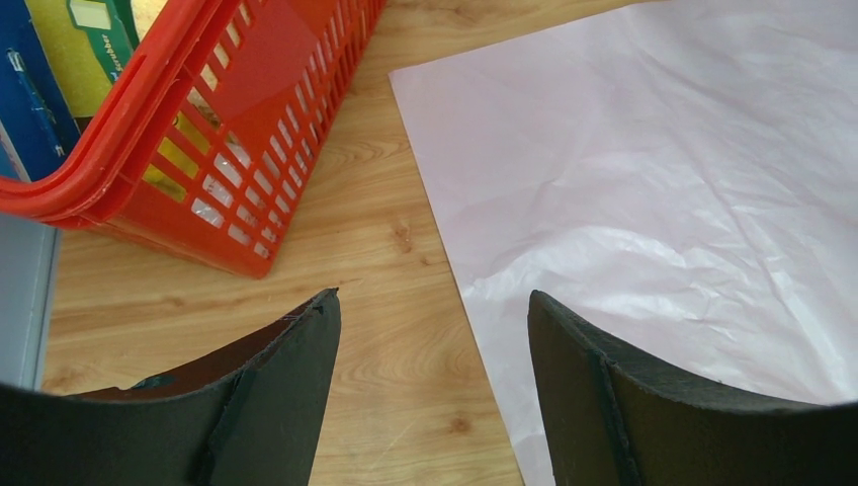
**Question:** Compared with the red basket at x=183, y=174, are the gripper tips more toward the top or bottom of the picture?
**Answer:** bottom

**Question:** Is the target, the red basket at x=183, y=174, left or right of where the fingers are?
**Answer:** left

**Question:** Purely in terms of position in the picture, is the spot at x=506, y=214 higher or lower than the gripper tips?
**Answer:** higher

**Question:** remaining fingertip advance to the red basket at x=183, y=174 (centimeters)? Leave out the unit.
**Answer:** 9.1

